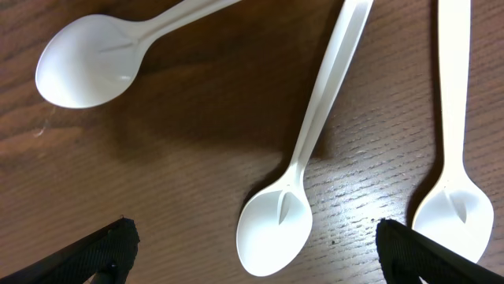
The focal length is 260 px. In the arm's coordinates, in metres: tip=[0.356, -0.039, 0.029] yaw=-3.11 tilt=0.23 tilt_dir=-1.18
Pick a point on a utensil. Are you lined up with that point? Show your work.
Utensil: pixel (453, 215)
Going straight down, the gripper lands at: (257, 192)
Gap right in the image: about 0.096 m
Gap up in the image: about -0.008 m
Image right, in the arm's axes = (cos(yaw), sin(yaw)) = (cos(-3.11), sin(-3.11)) = (-1.000, -0.032)
Image up, in the arm's axes = (-sin(yaw), cos(yaw)) = (0.032, -1.000)
Move = gap right * image right + gap up * image up = 0.096 * (-1.000, -0.032) + (-0.008) * (0.032, -1.000) = (-0.096, 0.005) m
Target = tip + move = (0.356, -0.039) + (-0.096, 0.005) = (0.260, -0.034) m
Length of the move = sqrt((-0.096)^2 + 0.005^2) = 0.096 m
Lined up (within 0.02 m)? 0.096 >= 0.02, so no
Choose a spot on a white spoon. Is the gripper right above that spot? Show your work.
White spoon: pixel (273, 229)
Going straight down, the gripper lands at: (257, 192)
Gap right in the image: about 0.008 m
Gap up in the image: about -0.021 m
Image right, in the arm's axes = (cos(yaw), sin(yaw)) = (cos(-3.11), sin(-3.11)) = (-1.000, -0.032)
Image up, in the arm's axes = (-sin(yaw), cos(yaw)) = (0.032, -1.000)
Move = gap right * image right + gap up * image up = 0.008 * (-1.000, -0.032) + (-0.021) * (0.032, -1.000) = (-0.009, 0.021) m
Target = tip + move = (0.356, -0.039) + (-0.009, 0.021) = (0.347, -0.018) m
Length of the move = sqrt((-0.009)^2 + 0.021^2) = 0.023 m
Lined up (within 0.02 m)? 0.023 >= 0.02, so no
